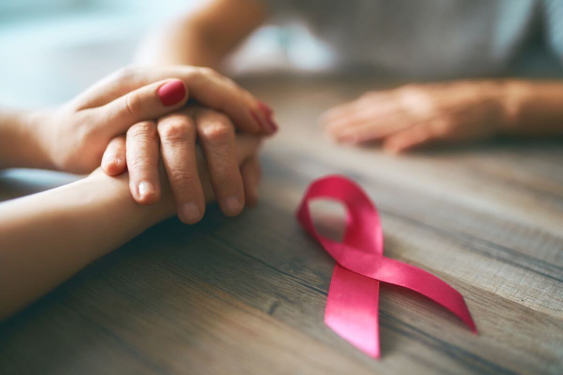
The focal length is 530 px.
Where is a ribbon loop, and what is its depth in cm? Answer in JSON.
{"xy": [366, 268], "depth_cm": 28.8}
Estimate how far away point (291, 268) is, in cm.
29.2
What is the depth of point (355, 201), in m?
0.35
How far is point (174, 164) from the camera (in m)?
0.29
